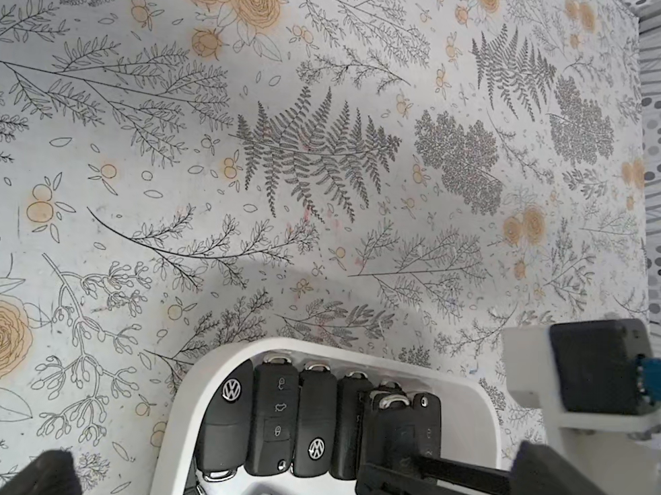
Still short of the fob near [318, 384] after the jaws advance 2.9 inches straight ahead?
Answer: Yes.
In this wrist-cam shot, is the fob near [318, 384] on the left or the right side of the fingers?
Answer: Right.
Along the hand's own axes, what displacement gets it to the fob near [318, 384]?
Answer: Right: 0.8 inches, then down: 6.1 inches, then forward: 6.5 inches.
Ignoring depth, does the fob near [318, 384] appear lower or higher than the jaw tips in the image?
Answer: Higher.
